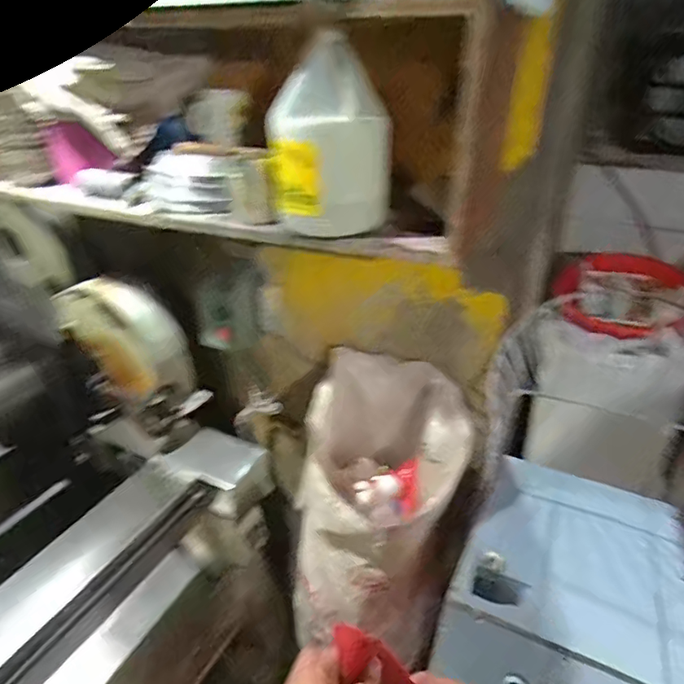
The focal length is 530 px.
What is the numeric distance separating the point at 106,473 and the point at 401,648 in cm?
72.1

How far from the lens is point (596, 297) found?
5.664 ft

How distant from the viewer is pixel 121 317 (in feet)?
3.584

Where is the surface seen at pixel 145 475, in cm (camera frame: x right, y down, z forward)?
(-38.6, 26.1, 104.2)

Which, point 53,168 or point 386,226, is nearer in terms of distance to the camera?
point 386,226

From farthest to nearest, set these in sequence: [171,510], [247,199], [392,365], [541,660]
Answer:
1. [392,365]
2. [171,510]
3. [247,199]
4. [541,660]

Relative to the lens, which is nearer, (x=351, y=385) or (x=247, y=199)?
(x=247, y=199)

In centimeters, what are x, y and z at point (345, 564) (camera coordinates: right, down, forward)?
(0.6, 39.3, 93.7)

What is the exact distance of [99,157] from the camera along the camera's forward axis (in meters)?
1.002

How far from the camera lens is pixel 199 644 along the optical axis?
1120 millimetres

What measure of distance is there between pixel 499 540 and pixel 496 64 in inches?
29.71

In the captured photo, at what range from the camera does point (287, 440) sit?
4.458 ft

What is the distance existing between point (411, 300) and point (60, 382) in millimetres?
740

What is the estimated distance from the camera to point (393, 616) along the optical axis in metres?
1.022

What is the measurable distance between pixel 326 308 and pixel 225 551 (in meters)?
0.572

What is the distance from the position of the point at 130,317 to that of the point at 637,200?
192.2 cm

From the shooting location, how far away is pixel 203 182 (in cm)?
89.8

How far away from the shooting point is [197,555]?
3.836 ft

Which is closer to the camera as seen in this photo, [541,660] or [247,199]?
[541,660]

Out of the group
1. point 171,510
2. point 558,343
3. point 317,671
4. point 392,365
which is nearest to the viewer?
point 317,671

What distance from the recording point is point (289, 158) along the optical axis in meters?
0.742

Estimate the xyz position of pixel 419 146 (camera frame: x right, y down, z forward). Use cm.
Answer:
(10.5, -26.3, 71.6)

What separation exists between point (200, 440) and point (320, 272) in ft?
1.413
